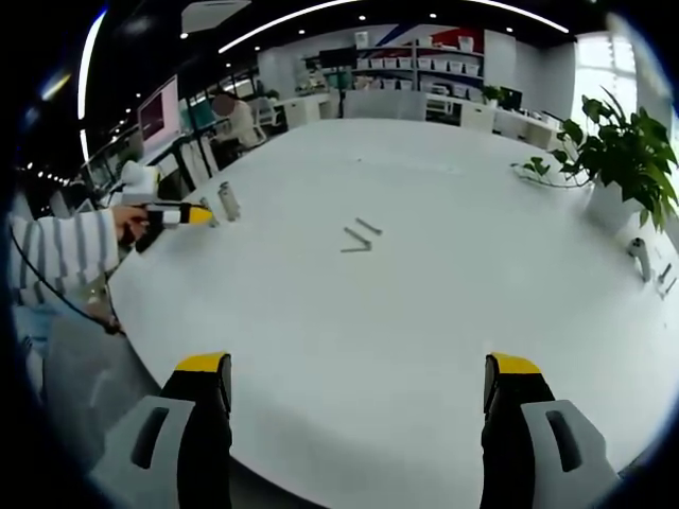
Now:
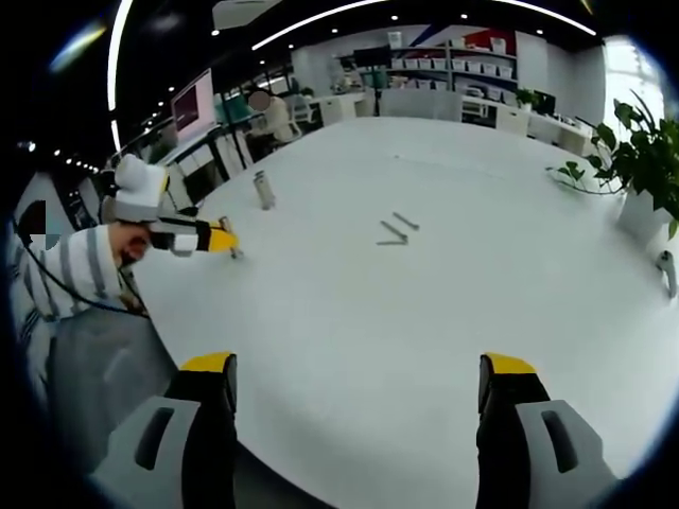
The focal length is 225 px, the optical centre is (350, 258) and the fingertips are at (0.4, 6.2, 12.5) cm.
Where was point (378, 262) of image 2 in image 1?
[345, 269]
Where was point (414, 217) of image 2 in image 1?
[377, 222]
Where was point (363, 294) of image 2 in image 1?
[331, 301]
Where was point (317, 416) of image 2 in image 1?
[309, 422]
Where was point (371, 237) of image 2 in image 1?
[336, 244]
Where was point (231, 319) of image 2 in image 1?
[206, 330]
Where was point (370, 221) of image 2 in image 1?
[335, 227]
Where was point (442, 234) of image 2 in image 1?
[409, 237]
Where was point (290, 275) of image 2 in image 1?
[258, 285]
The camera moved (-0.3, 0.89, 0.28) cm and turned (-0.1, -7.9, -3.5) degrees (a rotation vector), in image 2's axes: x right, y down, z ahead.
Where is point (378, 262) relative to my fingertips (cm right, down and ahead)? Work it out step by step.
In image 1: (345, 269)
Lens distortion: small
Without the rotation = (345, 269) rotated by (0.1, 7.9, 3.5) degrees = (375, 269)
Shift in y = 269 − 262 = 7 px, too small to triangulate
Depth by eye ≈ 26.4 cm
Right of the camera = (x − centre x) × depth ÷ focal length = (378 − 350) × 26.4 ÷ 225 = 3.3 cm
Down from the camera = (y − centre y) × depth ÷ focal length = (262 − 258) × 26.4 ÷ 225 = 0.5 cm
From the fingertips = (right, down, depth) − fingertips = (3.3, 0.5, 26.4) − (0.4, 6.2, 12.5) = (2.9, -5.7, 13.9) cm
Would the fingertips close on that exact spot? no
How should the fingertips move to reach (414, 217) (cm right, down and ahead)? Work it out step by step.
In image 1: (377, 222)
Lens distortion: small
Without the rotation = (377, 222) rotated by (0.1, 7.9, 3.5) degrees = (411, 223)
Shift in y = 223 − 217 = 6 px, too small to triangulate
Depth by eye ≈ 31.7 cm
Right of the camera ≈ 9.3 cm
Down from the camera ≈ -5.9 cm
From the fingertips = (right, down, depth) − fingertips = (9.3, -5.9, 31.7) − (0.4, 6.2, 12.5) = (8.9, -12.1, 19.2) cm
Would the fingertips close on that exact spot? no
